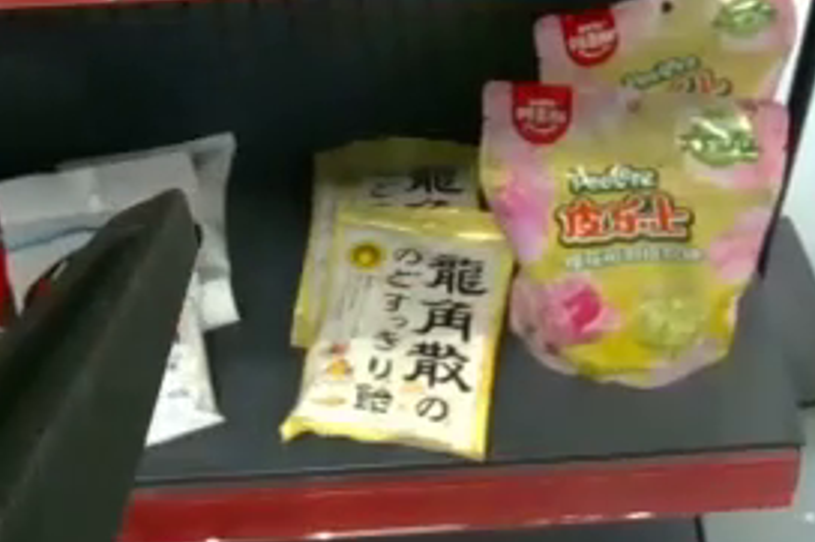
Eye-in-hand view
Looking at this photo, what's the depth of the yellow packet at column 397, row 375 in centimeters? Roughly is fine. Answer: 66 centimeters from the camera.
width of the yellow packet at column 397, row 375 in centimeters? Roughly is fine. Answer: Something like 12 centimeters.
